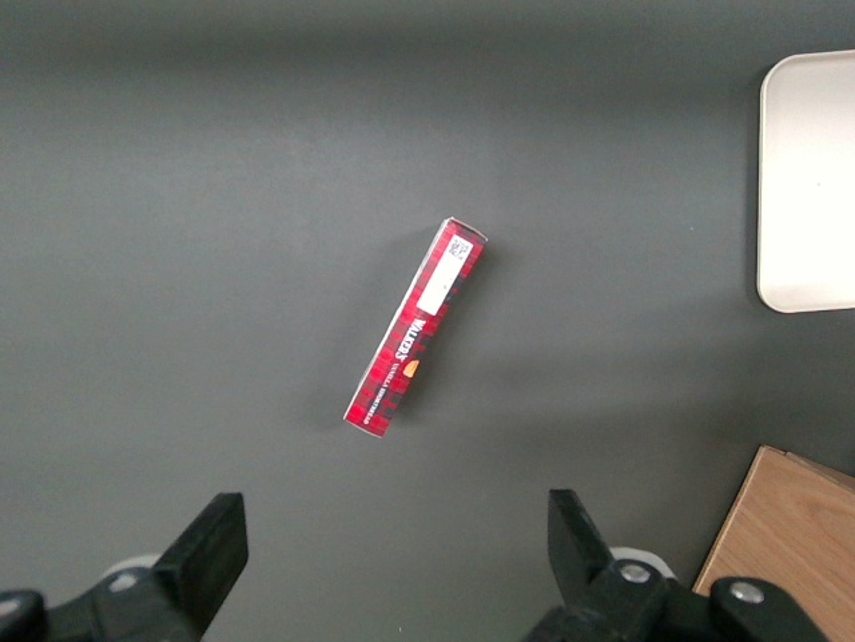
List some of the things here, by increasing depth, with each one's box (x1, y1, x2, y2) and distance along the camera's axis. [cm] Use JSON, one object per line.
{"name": "red plaid Walkers box", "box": [343, 218, 486, 437], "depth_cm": 47.3}
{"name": "brown wooden box", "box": [695, 447, 855, 642], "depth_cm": 52.0}
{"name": "white plastic tray", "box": [757, 51, 855, 313], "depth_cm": 55.7}

